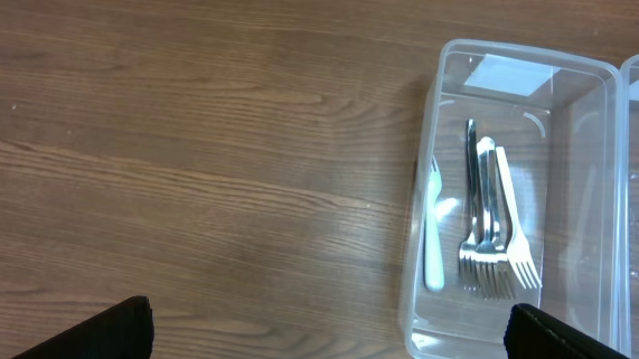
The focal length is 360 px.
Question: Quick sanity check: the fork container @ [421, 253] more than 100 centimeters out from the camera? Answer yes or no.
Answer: no

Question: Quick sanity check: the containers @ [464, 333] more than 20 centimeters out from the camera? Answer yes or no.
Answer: yes

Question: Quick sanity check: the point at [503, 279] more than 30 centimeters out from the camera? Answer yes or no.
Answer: yes

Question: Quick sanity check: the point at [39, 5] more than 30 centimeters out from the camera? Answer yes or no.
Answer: yes

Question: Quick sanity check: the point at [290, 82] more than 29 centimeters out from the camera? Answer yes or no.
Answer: yes

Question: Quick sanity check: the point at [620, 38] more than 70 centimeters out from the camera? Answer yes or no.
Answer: no

